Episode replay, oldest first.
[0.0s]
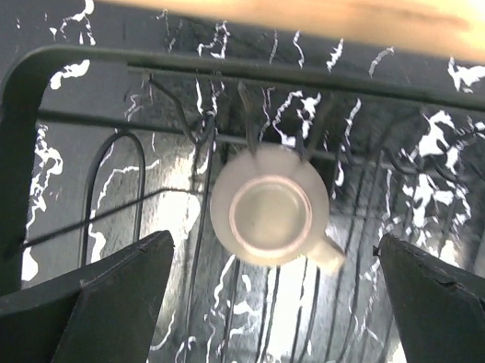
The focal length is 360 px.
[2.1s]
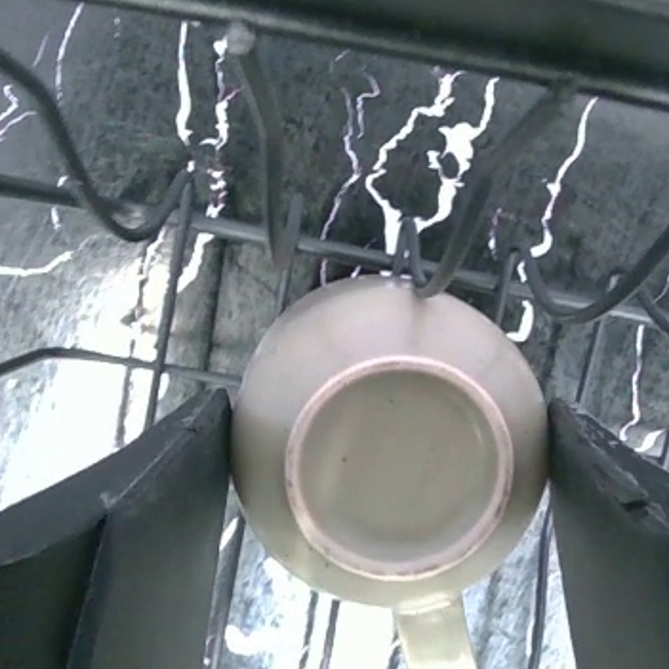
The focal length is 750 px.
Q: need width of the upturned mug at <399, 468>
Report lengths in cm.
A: 5
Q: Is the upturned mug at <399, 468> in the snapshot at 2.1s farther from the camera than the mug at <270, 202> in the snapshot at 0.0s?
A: No
